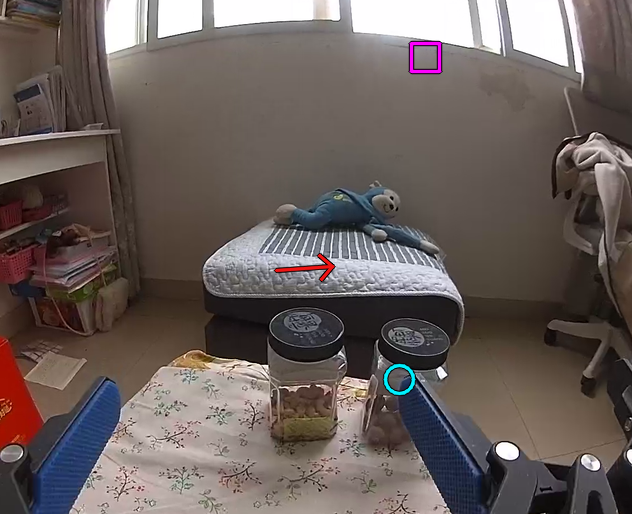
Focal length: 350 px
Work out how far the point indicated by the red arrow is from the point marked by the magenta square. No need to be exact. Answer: roughly 90 cm
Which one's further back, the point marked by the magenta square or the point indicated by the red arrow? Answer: the point marked by the magenta square
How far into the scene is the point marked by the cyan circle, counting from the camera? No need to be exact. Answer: roughly 39 cm
